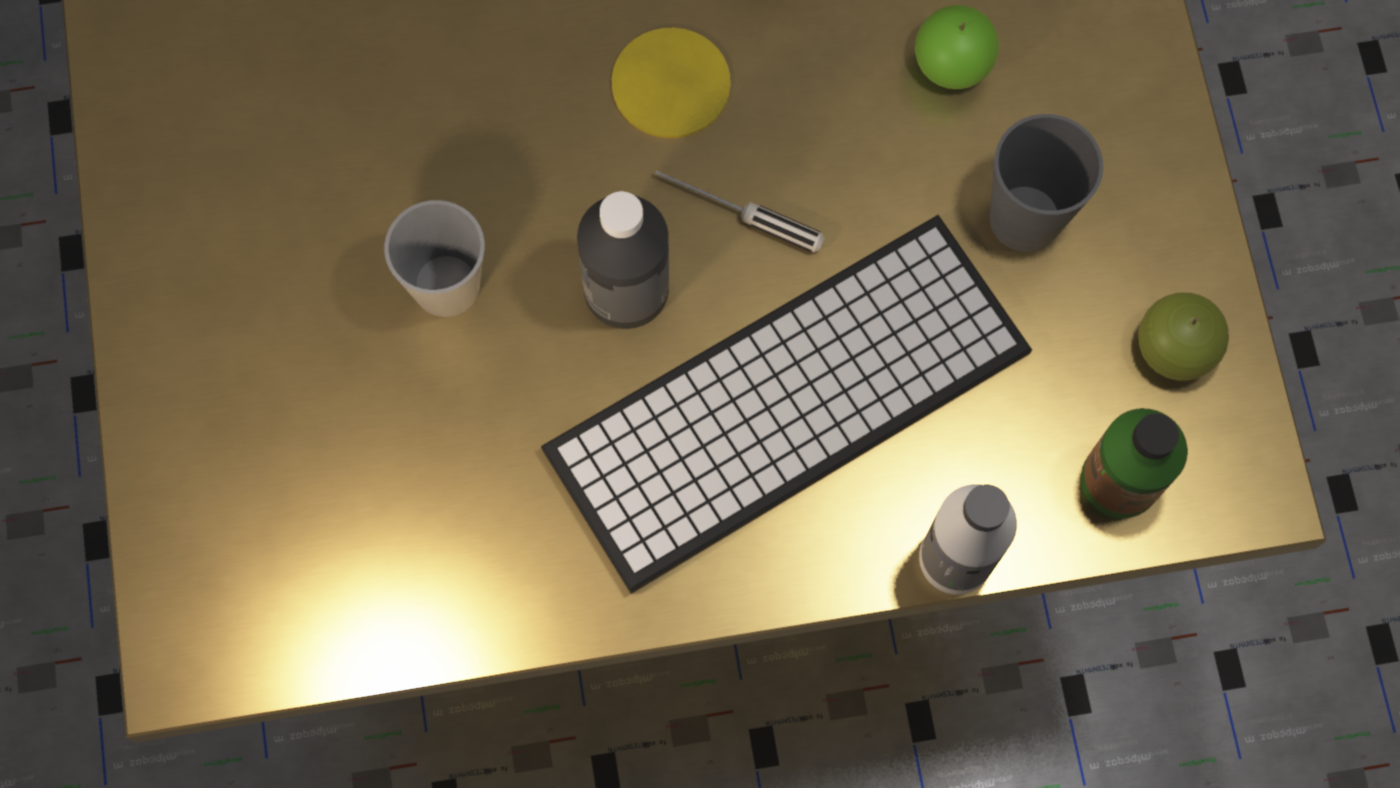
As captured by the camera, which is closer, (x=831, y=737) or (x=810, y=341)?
(x=810, y=341)

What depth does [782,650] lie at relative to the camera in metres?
2.231

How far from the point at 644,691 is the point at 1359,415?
2.789 ft

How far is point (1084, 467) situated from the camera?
1561mm

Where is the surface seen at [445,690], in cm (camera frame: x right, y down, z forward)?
(-18.8, 21.9, 154.2)

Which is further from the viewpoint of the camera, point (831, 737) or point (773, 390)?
point (831, 737)

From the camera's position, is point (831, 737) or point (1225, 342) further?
point (831, 737)

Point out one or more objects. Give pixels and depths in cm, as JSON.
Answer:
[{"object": "screwdriver", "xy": [768, 221], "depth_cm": 161.2}]

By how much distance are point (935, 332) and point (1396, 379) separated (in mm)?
954

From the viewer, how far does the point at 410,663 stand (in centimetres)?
152.5

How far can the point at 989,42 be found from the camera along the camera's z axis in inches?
63.74

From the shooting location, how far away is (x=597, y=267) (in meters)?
1.496

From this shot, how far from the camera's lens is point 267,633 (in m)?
1.530

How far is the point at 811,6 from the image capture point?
5.527 feet

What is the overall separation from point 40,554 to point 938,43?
1188mm

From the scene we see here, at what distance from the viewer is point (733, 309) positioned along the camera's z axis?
160.8cm

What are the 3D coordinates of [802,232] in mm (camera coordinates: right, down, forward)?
(79, -125, 1609)

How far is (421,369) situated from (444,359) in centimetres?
1.9
